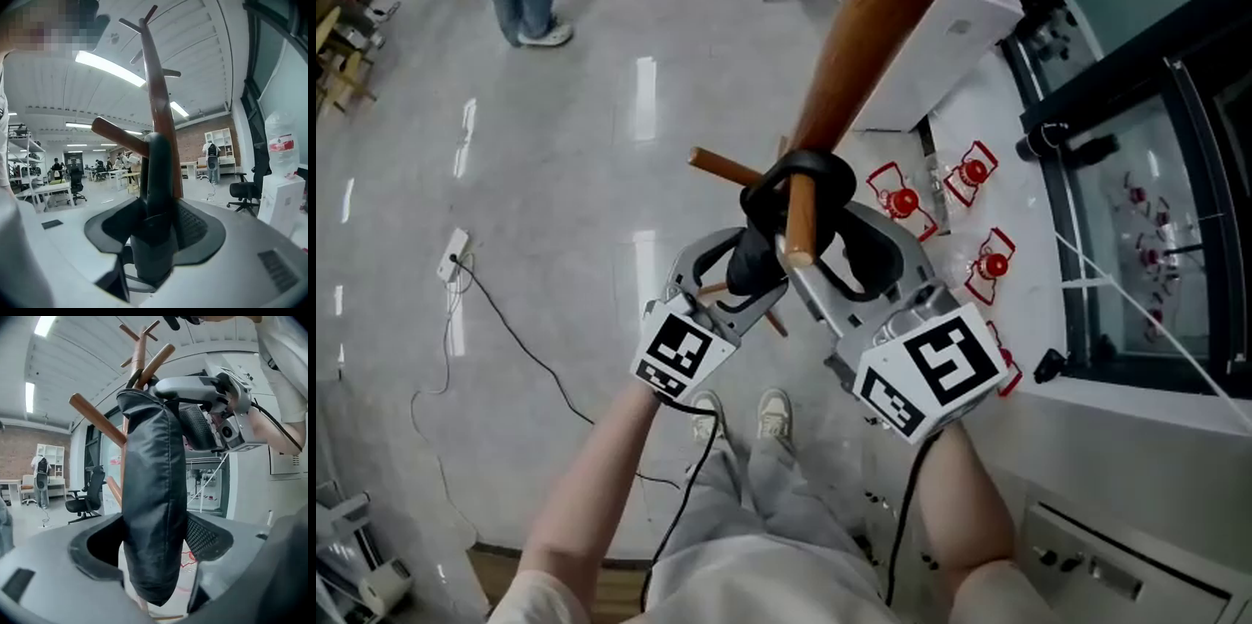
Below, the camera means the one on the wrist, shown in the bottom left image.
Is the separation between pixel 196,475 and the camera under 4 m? Yes.
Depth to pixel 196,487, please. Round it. It's roughly 171 cm from the lens.
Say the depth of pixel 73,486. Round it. About 265 cm from the camera.
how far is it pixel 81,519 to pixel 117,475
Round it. About 133 cm, straight-line.
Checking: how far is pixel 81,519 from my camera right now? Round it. It's roughly 129 cm from the lens.
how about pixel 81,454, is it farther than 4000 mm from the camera No.
